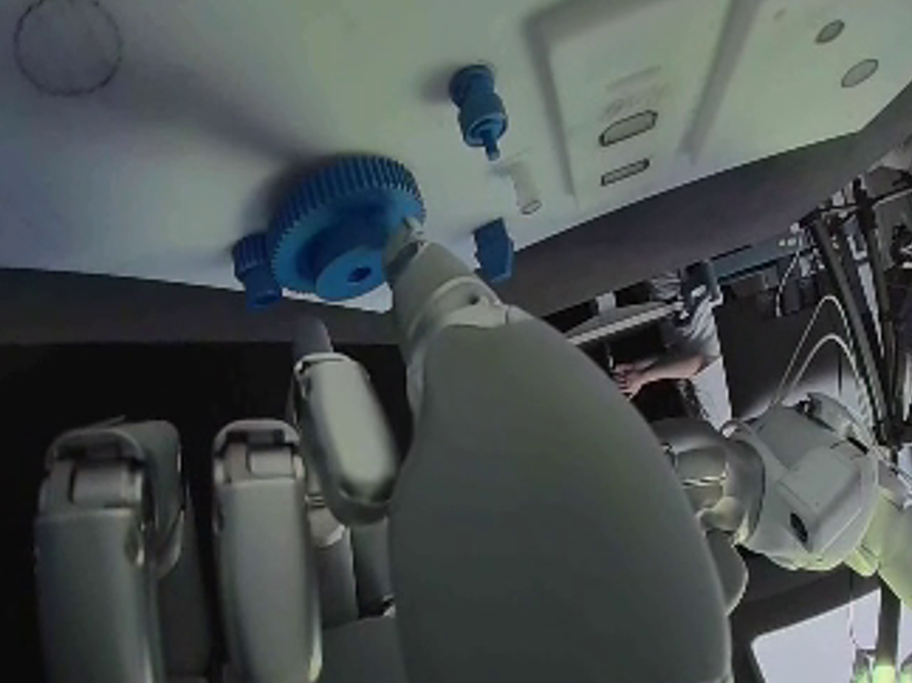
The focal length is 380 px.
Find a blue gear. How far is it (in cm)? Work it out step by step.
Location: (328, 235)
Endpoints: (300, 291), (386, 158)
Span in the image = √((386 - 300)² + (291 - 158)²) = 158 px
True span ≈ 5.8 cm
Depth = focal length · true span / span in the image = 380 · 5.8 / 158 = 13.9 cm
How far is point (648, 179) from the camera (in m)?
0.167
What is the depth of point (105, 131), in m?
0.067
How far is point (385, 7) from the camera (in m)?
0.067
